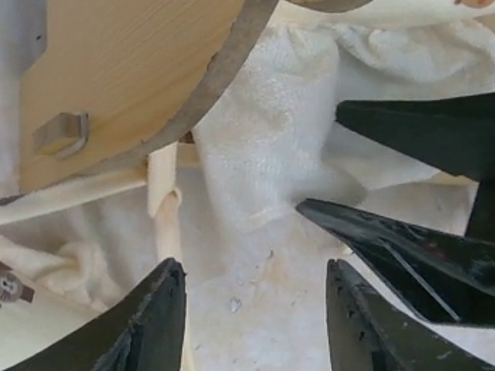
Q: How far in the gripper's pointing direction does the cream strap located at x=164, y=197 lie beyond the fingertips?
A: 2.7 in
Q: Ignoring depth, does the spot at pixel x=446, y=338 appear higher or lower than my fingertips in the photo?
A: lower
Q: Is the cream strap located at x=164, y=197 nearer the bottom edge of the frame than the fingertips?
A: no
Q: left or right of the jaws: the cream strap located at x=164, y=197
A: left
